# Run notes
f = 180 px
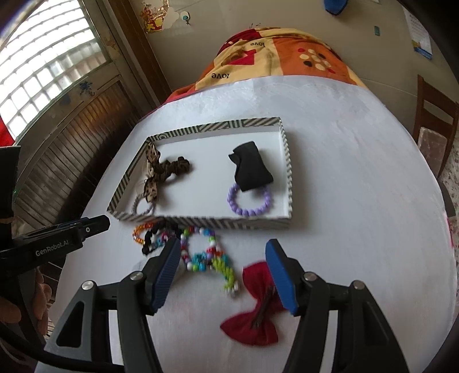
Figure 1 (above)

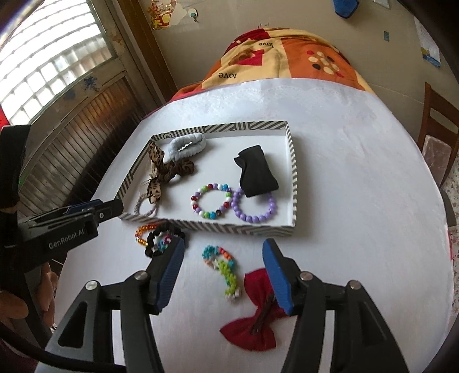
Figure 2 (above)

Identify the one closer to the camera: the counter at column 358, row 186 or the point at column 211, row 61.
That's the counter at column 358, row 186.

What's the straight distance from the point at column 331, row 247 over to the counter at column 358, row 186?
Best guess: 0.123 metres.

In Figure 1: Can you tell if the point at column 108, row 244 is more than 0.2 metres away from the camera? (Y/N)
Y

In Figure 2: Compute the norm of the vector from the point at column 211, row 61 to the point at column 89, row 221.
That's roughly 0.800 metres.

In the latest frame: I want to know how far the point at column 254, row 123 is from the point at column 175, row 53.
I'd say 0.644 metres.

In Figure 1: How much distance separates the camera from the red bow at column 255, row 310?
It's about 0.168 metres away.

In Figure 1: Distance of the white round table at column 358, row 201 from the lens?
Looks like 0.212 metres.

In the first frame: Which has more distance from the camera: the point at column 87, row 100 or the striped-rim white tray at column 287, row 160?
The point at column 87, row 100, I'd say.

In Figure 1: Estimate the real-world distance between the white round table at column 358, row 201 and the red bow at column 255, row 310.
0.216 metres or so.

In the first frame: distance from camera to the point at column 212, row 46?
0.547 metres, roughly.

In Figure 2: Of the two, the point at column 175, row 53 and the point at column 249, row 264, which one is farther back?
The point at column 175, row 53 is the more distant one.

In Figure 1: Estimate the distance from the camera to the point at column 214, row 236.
I'd estimate 0.236 metres.

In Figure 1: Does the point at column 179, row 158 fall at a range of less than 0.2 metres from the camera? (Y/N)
N

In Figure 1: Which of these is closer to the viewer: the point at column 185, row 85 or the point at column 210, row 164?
The point at column 210, row 164, I think.

